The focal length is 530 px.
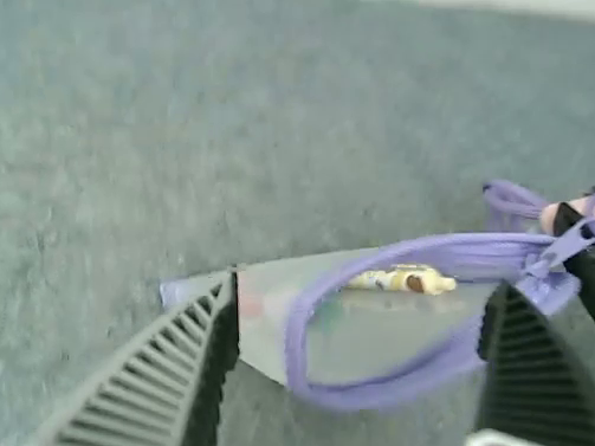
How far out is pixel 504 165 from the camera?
18.44 inches

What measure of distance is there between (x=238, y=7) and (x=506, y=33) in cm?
27.7

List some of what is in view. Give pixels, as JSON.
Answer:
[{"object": "pouch", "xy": [380, 320]}]

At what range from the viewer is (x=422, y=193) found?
0.435 metres

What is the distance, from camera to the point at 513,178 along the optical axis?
46.4 centimetres

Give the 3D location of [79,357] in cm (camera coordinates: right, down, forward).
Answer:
(-13.1, 8.1, 32.2)

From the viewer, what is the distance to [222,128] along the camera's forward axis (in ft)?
1.379

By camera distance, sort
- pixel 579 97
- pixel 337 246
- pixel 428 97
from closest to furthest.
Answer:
pixel 337 246 < pixel 428 97 < pixel 579 97

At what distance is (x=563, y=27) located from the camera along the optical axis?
22.63 inches

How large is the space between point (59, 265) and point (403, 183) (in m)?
0.264

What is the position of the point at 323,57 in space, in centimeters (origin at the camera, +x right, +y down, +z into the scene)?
(2.4, -15.0, 48.0)

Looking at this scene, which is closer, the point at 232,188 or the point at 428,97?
the point at 232,188

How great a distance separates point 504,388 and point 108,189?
33.1 cm

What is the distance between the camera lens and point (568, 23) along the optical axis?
581mm

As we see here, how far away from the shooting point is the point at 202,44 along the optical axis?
0.455 metres

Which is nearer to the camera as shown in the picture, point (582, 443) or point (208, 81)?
point (582, 443)

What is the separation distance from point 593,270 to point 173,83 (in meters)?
0.339

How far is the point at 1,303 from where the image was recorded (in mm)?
324
